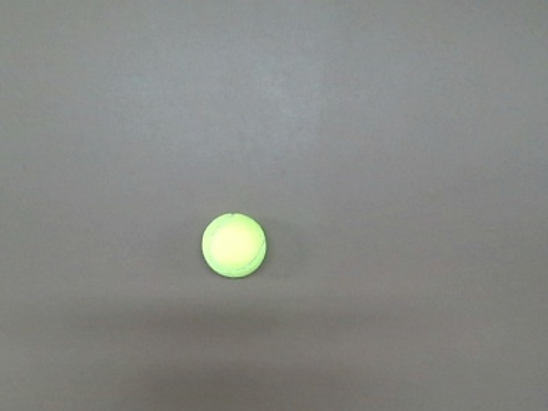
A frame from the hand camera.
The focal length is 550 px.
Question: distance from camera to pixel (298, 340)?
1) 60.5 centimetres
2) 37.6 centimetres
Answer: 1

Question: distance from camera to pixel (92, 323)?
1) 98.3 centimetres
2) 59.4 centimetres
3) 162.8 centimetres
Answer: 2

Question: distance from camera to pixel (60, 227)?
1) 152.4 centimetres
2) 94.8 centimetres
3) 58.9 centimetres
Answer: 3

